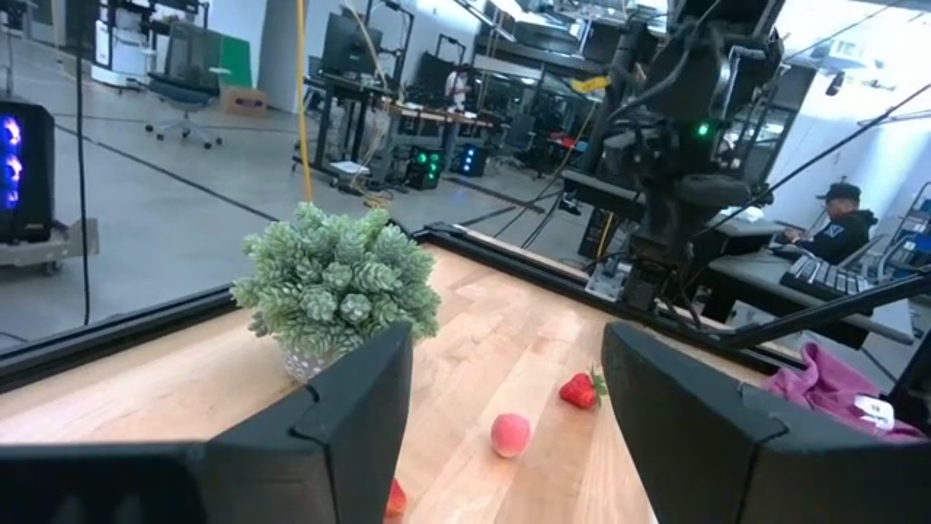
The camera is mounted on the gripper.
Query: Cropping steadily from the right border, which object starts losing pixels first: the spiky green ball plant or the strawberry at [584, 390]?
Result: the strawberry
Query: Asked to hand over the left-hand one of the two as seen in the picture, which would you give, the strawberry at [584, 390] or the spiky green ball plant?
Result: the spiky green ball plant
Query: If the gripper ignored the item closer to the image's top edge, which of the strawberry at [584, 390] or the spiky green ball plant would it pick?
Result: the strawberry
